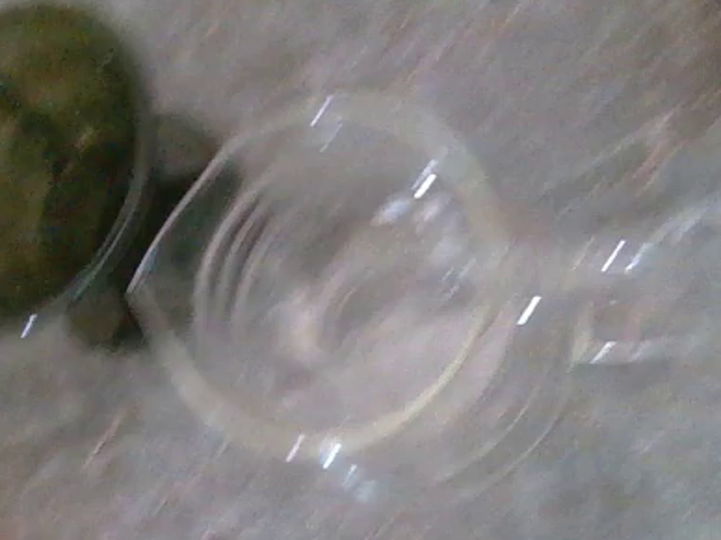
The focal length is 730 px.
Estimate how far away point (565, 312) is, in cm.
22.5
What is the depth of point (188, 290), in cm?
28.3
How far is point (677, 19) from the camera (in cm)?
22.2
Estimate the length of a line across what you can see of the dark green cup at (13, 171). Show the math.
Physical span ≈ 10.0 cm
Edges: (13, 8), (13, 321)
Span in the image = 321 − 8 = 313 px
